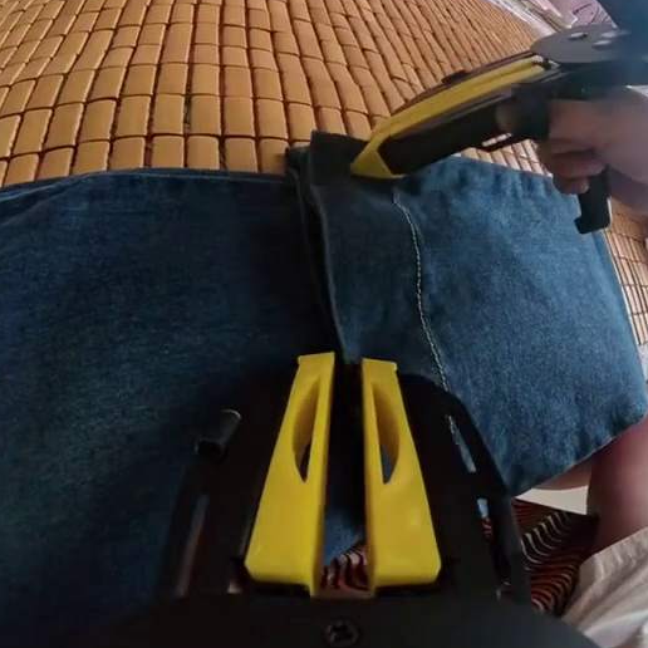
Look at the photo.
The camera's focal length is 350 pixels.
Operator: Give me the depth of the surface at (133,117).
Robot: Maybe 216 mm.
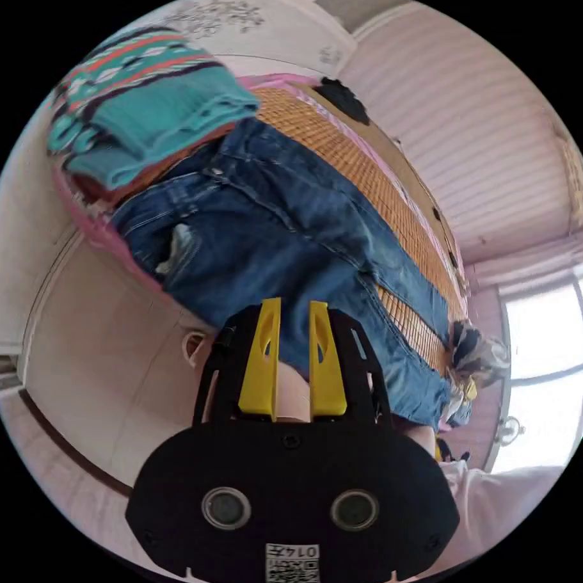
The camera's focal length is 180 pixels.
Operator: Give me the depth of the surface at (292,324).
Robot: Maybe 289 mm.
